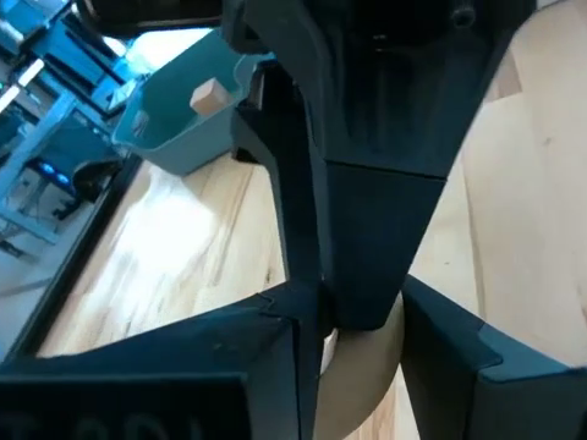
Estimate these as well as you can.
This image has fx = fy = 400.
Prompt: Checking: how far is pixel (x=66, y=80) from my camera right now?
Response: 372.0cm

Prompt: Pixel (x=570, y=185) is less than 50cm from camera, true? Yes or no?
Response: Yes

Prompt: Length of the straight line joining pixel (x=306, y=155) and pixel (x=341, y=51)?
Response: 6.8cm

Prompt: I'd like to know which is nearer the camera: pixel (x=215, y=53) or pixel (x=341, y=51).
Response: Pixel (x=341, y=51)

